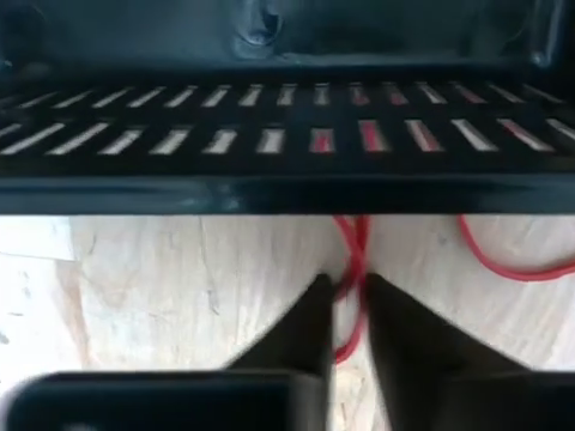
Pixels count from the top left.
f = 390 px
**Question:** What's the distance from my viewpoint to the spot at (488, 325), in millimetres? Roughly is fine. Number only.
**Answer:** 97

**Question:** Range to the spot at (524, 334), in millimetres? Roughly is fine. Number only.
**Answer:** 96

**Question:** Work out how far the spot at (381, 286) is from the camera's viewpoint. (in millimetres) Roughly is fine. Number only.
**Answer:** 91

